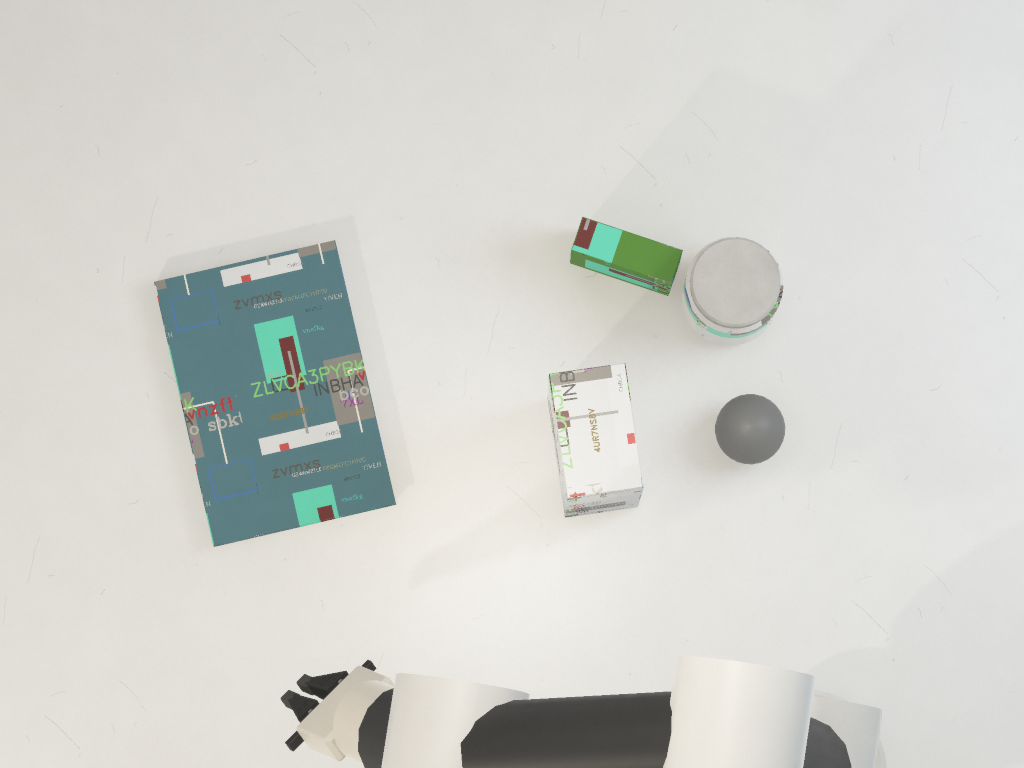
Now find how far the ball at 750,429 is from the jar at 732,291. Measure in m. Answer in a sentence.
Going straight from the jar at 732,291 to the ball at 750,429 covers 0.11 m.
Tell me how far it is between the box at 595,440 and the book at 274,393. Measure in m. Answer in a sentence.
The book at 274,393 lies at a distance from the box at 595,440 of about 0.31 m.
Determine the distance from the surface at 622,58 to the surface at 767,301. Measure in m. Answer in a sentence.
The segment joining the surface at 622,58 and the surface at 767,301 has a length of 0.26 m.
What's the depth to the book at 274,393 in m? Answer in a sentence.
The book at 274,393 appears at a camera distance of 3.41 m.
the depth at the jar at 732,291 in m? Answer in a sentence.
The picture puts the jar at 732,291 at a depth of 3.33 m.
